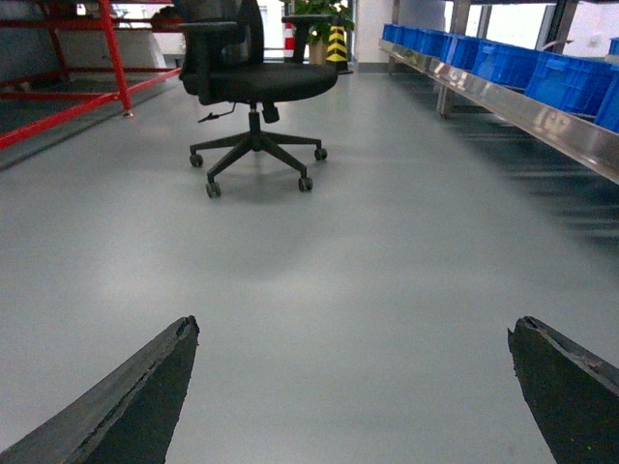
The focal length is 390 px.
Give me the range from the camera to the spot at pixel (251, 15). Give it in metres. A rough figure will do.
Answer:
Roughly 1.63 meters.
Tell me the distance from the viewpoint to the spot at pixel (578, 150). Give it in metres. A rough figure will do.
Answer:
Roughly 1.09 meters.
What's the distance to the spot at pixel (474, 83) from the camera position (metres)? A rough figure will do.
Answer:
Roughly 1.74 meters.
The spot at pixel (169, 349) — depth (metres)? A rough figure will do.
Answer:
Roughly 0.09 meters.
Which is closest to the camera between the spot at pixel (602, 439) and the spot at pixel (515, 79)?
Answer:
The spot at pixel (602, 439).
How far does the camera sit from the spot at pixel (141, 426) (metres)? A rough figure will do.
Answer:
Roughly 0.08 meters.
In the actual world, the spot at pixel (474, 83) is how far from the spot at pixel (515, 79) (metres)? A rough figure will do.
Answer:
Roughly 0.21 meters.
